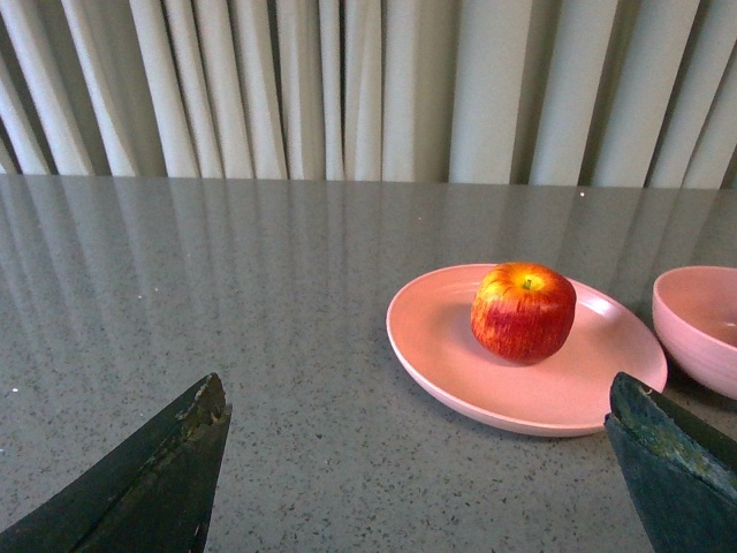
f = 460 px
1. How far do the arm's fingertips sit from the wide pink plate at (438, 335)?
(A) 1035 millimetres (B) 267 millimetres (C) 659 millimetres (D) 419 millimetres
B
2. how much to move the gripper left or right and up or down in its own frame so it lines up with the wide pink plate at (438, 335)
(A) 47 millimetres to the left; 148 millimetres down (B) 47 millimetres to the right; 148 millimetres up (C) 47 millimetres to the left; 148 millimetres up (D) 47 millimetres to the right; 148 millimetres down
D
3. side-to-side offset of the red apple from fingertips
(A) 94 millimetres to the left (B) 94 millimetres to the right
B
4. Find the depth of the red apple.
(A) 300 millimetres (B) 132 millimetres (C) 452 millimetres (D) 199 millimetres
A
